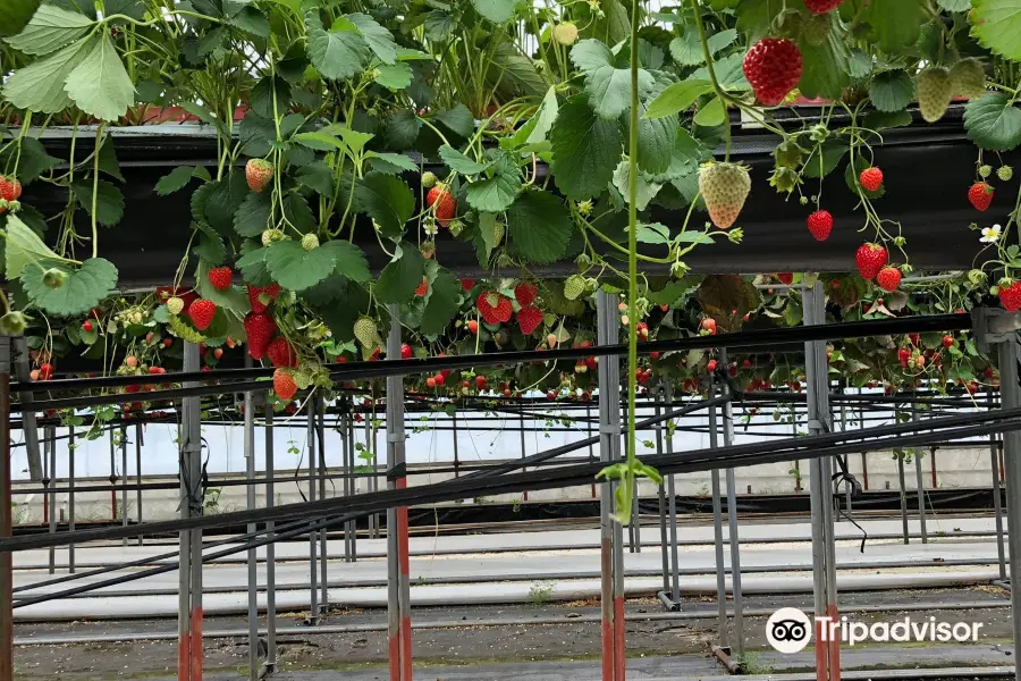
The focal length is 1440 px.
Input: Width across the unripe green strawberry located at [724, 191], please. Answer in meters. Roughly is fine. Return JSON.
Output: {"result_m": 0.03}
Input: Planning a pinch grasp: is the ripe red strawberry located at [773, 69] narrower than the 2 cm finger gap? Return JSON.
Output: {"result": false}
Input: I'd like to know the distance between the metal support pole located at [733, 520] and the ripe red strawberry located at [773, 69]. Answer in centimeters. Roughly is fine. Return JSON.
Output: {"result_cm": 331}
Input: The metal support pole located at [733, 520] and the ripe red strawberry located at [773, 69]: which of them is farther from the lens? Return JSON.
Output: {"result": "metal support pole"}
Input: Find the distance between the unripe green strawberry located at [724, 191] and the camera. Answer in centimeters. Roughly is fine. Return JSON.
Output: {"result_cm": 95}
